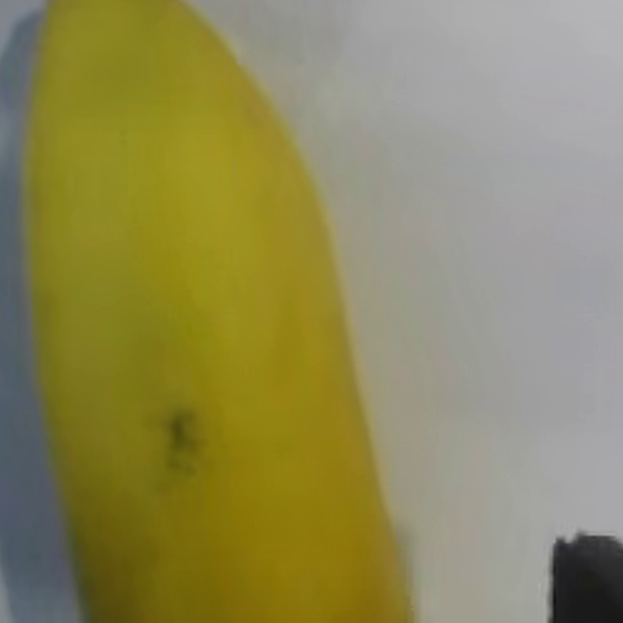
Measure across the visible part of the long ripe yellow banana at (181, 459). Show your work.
Actual size ≈ 3.1 cm
Edge pixels: (60, 479), (367, 431)
Size in pixels = √((367 - 60)² + (479 - 431)²) = 311 px
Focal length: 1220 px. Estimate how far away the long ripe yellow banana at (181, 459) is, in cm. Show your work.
Distance from the camera = focal length · actual size / size in pixels = 1220 · 3.1 / 311 = 12.2 cm
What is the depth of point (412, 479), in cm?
15.1
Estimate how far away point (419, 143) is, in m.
0.146
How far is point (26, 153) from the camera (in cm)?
12.2
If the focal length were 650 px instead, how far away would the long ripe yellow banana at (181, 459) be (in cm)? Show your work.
Distance from the camera = focal length · actual size / size in pixels = 650 · 3.1 / 311 = 6.5 cm
